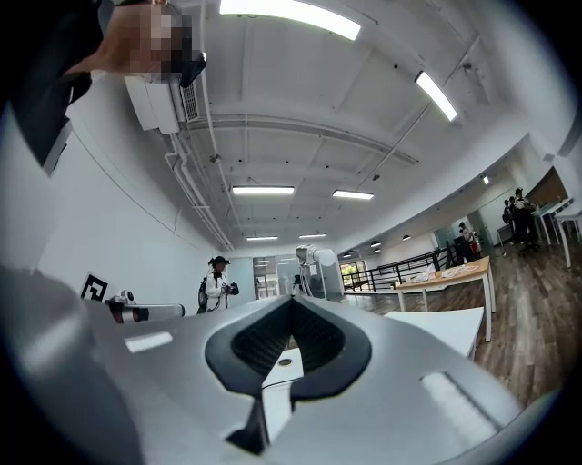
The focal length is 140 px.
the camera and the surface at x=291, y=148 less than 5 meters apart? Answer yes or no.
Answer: yes
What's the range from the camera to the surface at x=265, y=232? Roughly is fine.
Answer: about 6.1 meters
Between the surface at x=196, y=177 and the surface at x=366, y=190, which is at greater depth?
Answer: the surface at x=366, y=190
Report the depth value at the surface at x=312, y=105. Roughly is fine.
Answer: about 1.7 meters
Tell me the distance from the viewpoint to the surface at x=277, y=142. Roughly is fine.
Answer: about 2.4 meters
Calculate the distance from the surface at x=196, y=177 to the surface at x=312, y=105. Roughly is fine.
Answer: about 2.9 meters
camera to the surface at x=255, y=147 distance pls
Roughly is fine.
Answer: about 2.4 meters
